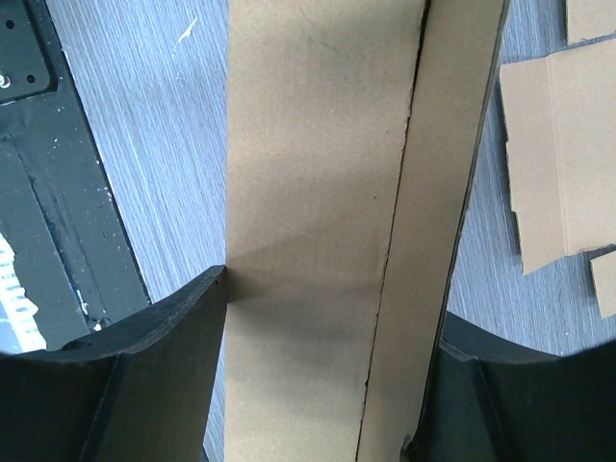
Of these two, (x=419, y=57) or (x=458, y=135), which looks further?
(x=419, y=57)

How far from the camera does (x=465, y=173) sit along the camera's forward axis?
7.0 cm

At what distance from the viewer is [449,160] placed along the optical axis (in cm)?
7.7

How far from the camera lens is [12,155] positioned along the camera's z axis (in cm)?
31.0

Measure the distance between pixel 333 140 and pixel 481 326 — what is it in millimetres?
316

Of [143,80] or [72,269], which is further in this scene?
[72,269]

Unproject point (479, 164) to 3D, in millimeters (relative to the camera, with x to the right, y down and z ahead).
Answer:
(149, -58, 328)

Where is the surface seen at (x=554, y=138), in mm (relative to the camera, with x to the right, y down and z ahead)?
(211, -80, 321)

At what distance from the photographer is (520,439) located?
0.185 ft

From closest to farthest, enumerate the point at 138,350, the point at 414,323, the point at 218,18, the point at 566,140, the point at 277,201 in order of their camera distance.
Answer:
the point at 138,350 < the point at 414,323 < the point at 277,201 < the point at 218,18 < the point at 566,140

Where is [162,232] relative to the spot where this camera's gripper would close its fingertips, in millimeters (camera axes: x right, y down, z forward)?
(-127, -16, 182)

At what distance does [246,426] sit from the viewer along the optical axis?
0.161m

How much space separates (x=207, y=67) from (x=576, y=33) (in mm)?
296

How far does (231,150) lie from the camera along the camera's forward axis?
4.84 inches

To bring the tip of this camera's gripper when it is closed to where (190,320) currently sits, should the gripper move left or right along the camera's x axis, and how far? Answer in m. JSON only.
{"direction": "left", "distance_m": 0.029}

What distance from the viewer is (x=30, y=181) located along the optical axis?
316 mm

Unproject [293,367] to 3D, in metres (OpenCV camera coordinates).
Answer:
(-0.006, 0.053, 0.145)

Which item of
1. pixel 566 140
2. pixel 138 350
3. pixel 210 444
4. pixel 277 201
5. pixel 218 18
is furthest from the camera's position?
pixel 210 444

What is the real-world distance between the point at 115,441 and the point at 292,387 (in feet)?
0.292

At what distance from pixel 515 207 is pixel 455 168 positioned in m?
0.274

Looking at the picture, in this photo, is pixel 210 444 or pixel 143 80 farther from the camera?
pixel 210 444

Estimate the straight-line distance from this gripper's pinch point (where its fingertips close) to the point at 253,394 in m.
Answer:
0.053

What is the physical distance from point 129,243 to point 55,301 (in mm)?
88

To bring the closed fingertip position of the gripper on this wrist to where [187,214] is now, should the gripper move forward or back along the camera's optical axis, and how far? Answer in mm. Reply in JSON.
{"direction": "forward", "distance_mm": 179}

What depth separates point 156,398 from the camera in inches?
3.14

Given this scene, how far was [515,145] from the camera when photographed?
0.991 feet

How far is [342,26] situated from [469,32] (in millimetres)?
44
